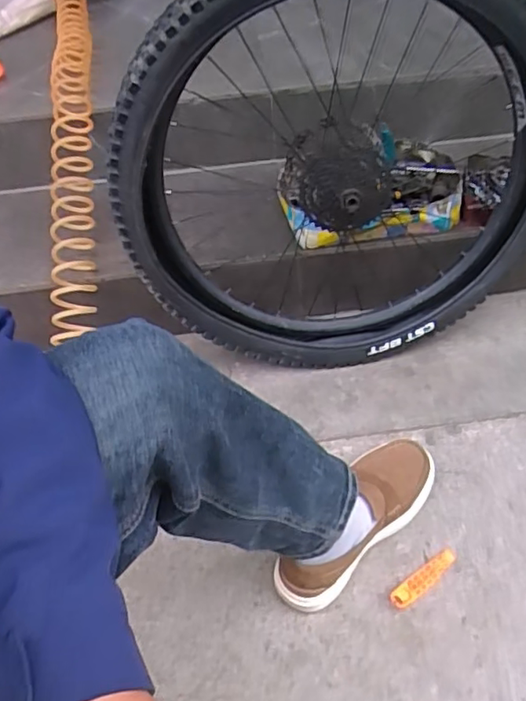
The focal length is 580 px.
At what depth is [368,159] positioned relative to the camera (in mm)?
797

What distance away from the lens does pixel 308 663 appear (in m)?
0.71

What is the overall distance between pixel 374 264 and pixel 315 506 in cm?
52.1

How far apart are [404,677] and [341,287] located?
599mm

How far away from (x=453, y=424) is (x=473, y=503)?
12.4 cm

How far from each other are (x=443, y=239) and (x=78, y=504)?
81.0 cm

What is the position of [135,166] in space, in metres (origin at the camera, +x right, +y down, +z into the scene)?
(-0.163, -0.237, 0.741)

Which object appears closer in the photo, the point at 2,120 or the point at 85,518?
the point at 85,518

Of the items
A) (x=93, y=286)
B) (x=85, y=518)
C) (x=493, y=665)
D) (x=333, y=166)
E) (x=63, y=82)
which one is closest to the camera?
(x=85, y=518)

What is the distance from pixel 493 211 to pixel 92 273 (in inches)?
25.79

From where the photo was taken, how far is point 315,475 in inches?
23.14

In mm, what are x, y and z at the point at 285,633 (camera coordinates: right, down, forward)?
(28, 348, 739)

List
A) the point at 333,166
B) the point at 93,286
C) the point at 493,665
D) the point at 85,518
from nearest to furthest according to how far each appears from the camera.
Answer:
1. the point at 85,518
2. the point at 493,665
3. the point at 333,166
4. the point at 93,286

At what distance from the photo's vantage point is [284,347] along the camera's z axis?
966 millimetres

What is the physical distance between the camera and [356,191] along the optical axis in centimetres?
77.9

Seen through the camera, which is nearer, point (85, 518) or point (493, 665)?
point (85, 518)

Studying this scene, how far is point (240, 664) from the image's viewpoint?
726 millimetres

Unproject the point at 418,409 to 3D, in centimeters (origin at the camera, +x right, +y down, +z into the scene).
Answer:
(24.5, 9.2, 91.3)

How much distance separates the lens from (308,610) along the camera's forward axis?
73.8 cm

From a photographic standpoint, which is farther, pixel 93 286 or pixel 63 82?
pixel 63 82

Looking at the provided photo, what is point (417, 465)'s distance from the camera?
31.15 inches

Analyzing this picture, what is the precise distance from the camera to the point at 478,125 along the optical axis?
1.07m

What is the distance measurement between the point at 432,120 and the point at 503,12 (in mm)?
430
